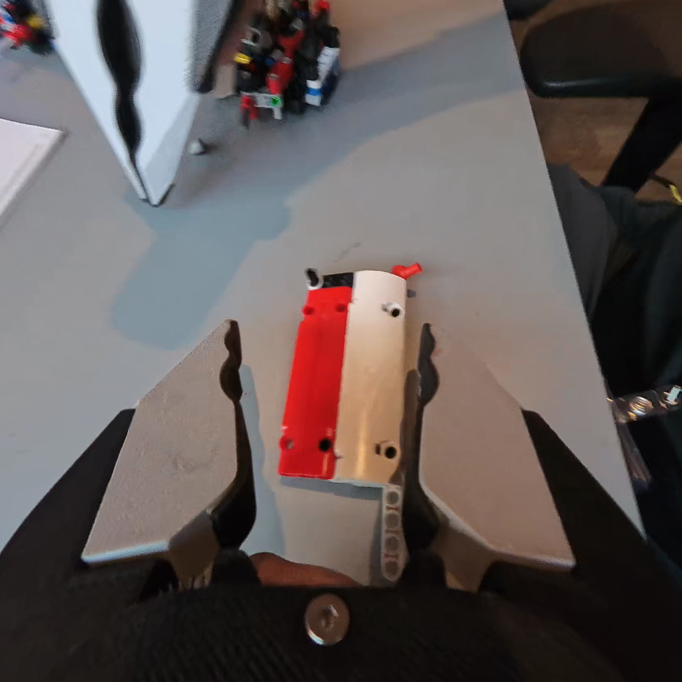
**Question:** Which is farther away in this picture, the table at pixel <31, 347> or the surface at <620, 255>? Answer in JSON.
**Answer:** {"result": "surface at <620, 255>"}

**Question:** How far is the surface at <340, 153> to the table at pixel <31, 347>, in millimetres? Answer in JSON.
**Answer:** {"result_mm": 199}

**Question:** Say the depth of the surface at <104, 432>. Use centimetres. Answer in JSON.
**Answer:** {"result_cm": 8.1}

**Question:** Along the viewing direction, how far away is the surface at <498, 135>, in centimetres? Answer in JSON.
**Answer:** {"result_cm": 24.8}

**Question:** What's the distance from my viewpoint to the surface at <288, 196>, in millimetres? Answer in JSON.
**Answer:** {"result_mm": 220}

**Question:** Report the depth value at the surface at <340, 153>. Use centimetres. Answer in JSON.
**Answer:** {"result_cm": 23.6}

